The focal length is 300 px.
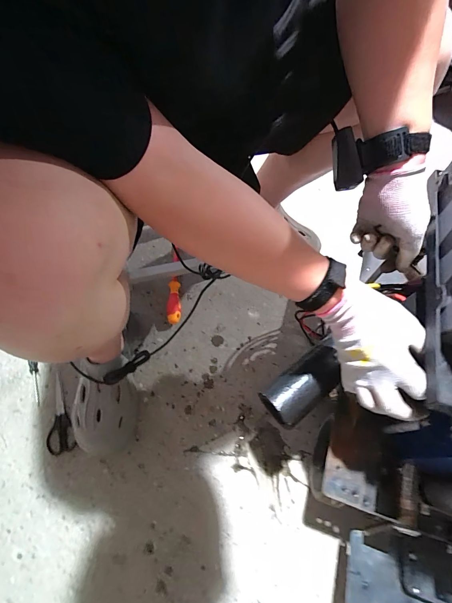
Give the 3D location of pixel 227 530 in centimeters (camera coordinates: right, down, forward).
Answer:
(0.3, 41.4, 54.7)

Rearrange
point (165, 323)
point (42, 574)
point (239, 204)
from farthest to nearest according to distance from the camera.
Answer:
1. point (165, 323)
2. point (42, 574)
3. point (239, 204)

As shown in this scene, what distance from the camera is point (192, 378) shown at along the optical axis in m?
0.669

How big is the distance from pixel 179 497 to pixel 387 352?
472 millimetres

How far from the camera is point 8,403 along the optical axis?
2.013 ft

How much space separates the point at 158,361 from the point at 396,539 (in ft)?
1.723

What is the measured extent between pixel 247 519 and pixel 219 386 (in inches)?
9.67

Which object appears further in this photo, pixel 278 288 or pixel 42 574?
pixel 42 574

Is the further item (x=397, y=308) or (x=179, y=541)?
(x=179, y=541)

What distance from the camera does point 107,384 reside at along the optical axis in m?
0.566

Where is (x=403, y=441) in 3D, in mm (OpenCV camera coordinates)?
(256, 201, 434)

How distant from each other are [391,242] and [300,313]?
29.0cm

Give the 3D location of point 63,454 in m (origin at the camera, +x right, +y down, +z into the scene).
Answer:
(-0.312, 0.293, 0.579)

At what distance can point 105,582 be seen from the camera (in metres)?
0.499

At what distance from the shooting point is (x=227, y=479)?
0.581 m

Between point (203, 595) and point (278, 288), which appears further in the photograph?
point (203, 595)

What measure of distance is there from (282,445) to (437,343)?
1.337ft

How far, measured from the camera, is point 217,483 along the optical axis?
0.577 metres

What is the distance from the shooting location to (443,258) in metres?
0.351

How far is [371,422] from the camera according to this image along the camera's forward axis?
47.9 cm

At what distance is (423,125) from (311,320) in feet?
1.556

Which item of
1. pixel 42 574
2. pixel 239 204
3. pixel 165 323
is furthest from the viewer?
pixel 165 323

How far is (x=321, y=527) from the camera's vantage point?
0.554 m
